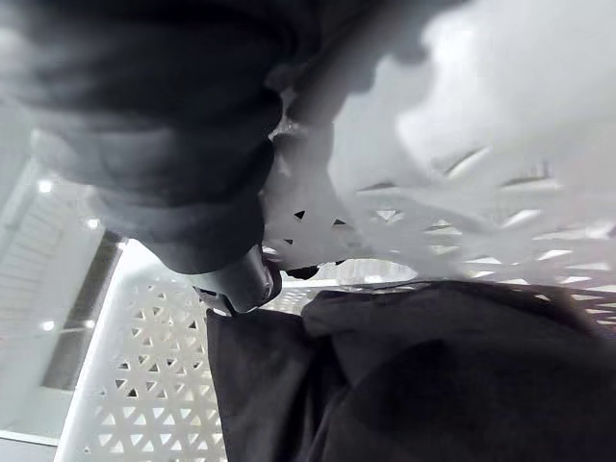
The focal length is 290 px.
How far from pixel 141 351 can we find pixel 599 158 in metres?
0.214

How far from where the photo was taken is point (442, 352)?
0.111m

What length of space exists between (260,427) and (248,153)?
119mm

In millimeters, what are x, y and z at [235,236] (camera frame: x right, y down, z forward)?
(-16, -1, 72)

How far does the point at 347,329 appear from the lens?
0.417 ft

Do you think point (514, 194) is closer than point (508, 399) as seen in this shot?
Yes

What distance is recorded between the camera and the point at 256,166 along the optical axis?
0.062 meters

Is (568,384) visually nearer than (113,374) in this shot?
Yes

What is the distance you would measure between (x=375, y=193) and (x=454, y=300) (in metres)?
0.060

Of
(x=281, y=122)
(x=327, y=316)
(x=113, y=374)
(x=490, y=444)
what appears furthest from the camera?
(x=113, y=374)

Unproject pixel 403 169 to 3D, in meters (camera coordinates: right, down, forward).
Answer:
(0.023, -0.016, 0.066)

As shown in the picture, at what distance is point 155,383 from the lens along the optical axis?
7.02 inches

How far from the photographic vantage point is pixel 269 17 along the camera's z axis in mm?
42

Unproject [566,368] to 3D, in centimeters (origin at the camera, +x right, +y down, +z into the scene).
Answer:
(8.7, 4.2, 9.4)

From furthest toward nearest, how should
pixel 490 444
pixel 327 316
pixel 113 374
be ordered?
pixel 113 374
pixel 327 316
pixel 490 444

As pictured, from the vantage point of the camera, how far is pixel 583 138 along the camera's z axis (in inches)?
2.06

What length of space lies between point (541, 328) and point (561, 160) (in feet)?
0.231

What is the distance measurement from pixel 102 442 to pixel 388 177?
0.199 m

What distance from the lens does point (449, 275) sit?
0.339ft

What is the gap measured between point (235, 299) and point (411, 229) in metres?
0.060

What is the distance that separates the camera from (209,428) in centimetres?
18.8

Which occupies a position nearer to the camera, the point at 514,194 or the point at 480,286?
the point at 514,194

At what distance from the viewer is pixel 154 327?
0.182m
